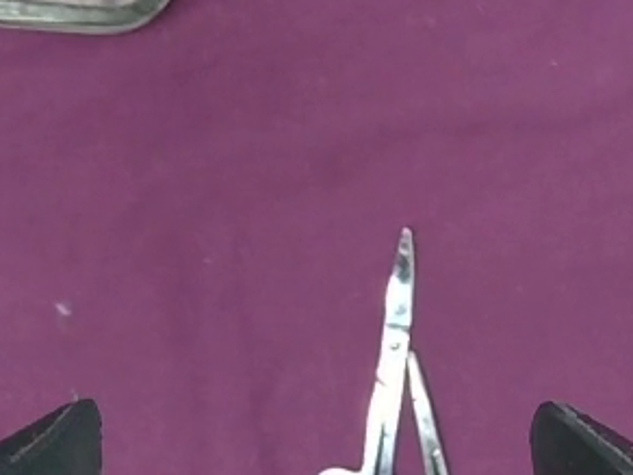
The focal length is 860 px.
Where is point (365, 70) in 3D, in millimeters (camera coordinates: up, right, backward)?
(63, 19, -333)

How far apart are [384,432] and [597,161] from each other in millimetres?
139

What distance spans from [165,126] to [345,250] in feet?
0.294

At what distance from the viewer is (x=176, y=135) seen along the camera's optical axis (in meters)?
0.355

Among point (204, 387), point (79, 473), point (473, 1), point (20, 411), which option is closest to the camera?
point (79, 473)

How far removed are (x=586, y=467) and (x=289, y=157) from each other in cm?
24.2

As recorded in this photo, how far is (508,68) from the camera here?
1.054 ft

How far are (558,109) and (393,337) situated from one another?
0.109 m

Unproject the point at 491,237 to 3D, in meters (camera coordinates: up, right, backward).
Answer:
(0.000, 0.068, -0.333)

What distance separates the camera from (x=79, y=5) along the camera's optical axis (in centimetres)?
35.3

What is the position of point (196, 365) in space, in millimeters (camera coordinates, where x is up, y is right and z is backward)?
(-56, -53, -370)

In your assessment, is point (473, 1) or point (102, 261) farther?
point (102, 261)

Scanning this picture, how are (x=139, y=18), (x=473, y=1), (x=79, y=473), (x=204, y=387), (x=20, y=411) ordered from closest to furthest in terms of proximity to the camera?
(x=79, y=473) < (x=473, y=1) < (x=139, y=18) < (x=204, y=387) < (x=20, y=411)

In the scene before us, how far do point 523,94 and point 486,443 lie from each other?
0.460 ft

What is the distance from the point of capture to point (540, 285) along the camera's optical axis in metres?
0.331

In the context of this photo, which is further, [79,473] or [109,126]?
[109,126]

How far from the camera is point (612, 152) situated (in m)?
0.318

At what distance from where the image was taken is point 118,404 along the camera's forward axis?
1.256 ft

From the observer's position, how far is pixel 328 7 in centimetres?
33.2

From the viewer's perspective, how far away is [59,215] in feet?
1.224

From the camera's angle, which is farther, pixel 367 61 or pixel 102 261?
pixel 102 261

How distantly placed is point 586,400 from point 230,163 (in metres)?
0.172

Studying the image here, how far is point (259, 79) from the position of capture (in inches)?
13.50
